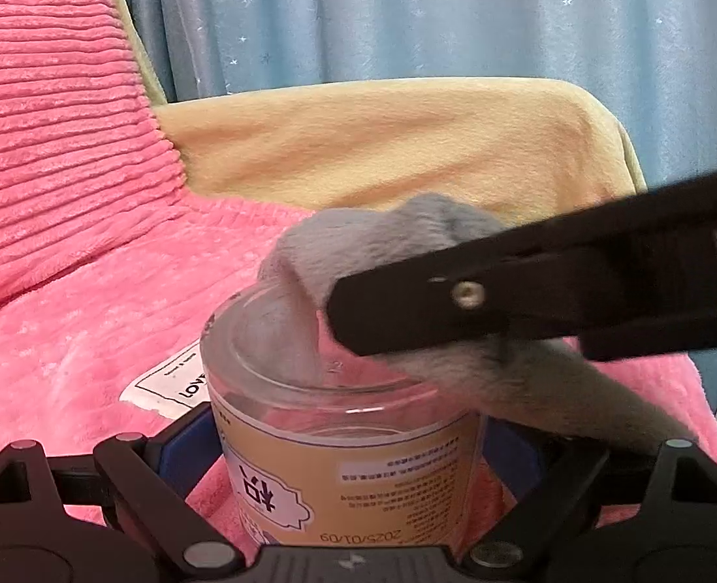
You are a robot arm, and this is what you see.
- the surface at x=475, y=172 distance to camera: 491 millimeters
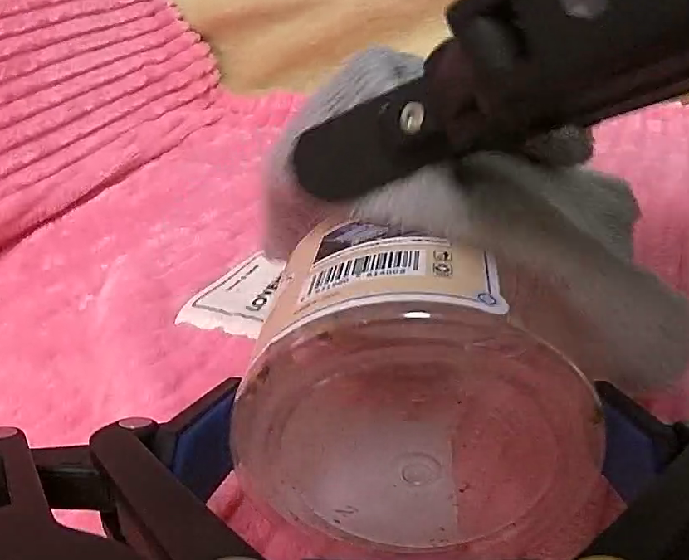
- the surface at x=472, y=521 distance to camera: 113 millimeters
